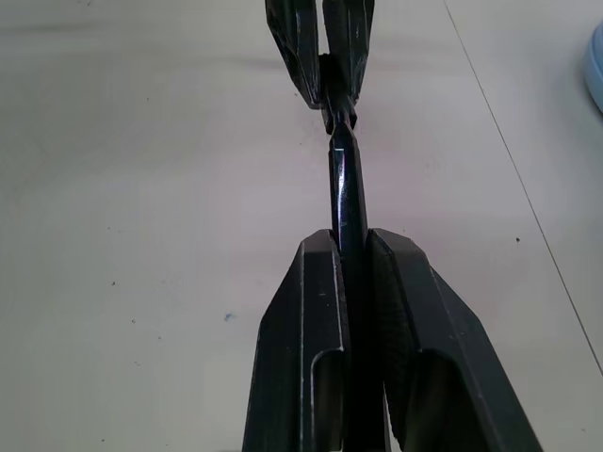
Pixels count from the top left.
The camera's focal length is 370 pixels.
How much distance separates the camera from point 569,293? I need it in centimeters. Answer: The depth is 24.1 cm.
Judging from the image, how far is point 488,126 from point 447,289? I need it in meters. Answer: Close to 0.283 m.
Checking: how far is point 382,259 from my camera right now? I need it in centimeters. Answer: Around 7.6 cm.
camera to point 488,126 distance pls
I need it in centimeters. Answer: Its depth is about 30.2 cm.
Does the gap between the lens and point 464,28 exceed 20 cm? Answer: yes
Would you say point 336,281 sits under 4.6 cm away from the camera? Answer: no
